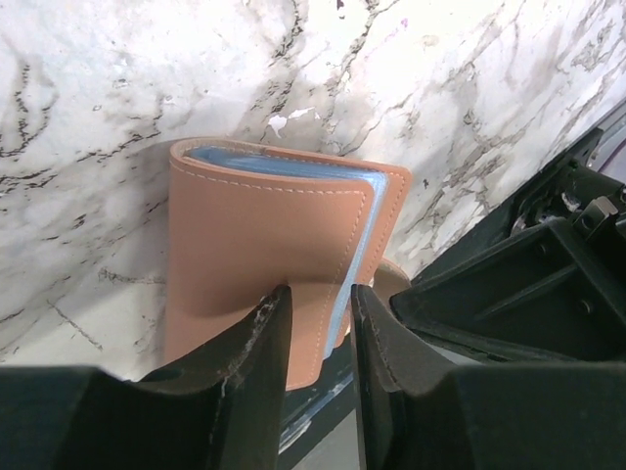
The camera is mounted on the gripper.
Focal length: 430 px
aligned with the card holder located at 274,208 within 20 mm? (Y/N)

N.

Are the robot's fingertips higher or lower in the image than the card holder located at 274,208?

Lower.

